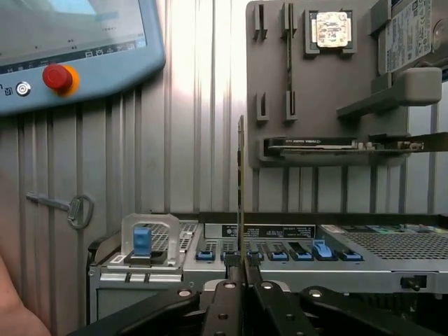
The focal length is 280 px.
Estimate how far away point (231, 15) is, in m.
0.363
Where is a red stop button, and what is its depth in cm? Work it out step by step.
Location: (58, 78)
Endpoints: (52, 89), (63, 66)
Span in the image = sqrt((63 - 52)**2 + (89 - 66)**2) = 25 px
Real span ~ 2.9 cm
Distance = focal length * real span / span in the image = 280 * 2.9 / 25 = 32.5 cm
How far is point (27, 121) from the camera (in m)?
0.367
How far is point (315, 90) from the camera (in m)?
0.357
